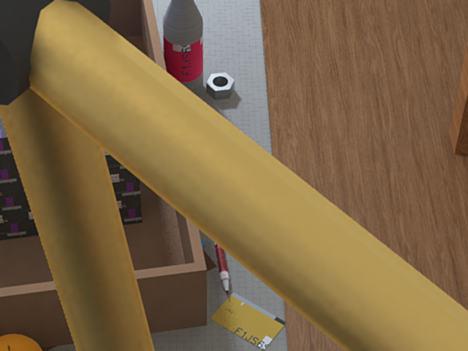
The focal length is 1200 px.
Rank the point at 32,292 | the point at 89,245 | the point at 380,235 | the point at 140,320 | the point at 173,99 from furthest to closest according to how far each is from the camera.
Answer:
the point at 380,235
the point at 32,292
the point at 140,320
the point at 89,245
the point at 173,99

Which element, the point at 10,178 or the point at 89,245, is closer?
the point at 89,245

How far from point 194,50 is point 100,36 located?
0.87 metres

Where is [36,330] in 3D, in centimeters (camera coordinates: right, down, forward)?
(-25.2, 19.7, 153.1)

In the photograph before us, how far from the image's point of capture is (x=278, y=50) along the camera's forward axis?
3197 mm

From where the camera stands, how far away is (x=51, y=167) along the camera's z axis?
105.3cm

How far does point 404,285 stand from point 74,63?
305 millimetres

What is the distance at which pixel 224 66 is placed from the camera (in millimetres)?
1930

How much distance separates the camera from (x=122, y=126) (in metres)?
0.92

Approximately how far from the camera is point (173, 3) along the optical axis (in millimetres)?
1756

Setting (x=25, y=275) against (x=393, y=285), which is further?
(x=25, y=275)

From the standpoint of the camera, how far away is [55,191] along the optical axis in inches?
42.23

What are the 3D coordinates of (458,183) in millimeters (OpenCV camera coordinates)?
(538, 18, 2887)

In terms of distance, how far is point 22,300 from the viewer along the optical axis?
148.1 cm

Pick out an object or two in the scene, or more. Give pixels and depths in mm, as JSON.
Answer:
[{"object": "nut", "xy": [220, 81], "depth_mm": 1893}, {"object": "card", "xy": [248, 321], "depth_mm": 1594}]

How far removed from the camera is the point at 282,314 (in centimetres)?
160.4

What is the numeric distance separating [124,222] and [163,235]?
0.06m

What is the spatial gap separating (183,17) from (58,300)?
0.49 metres
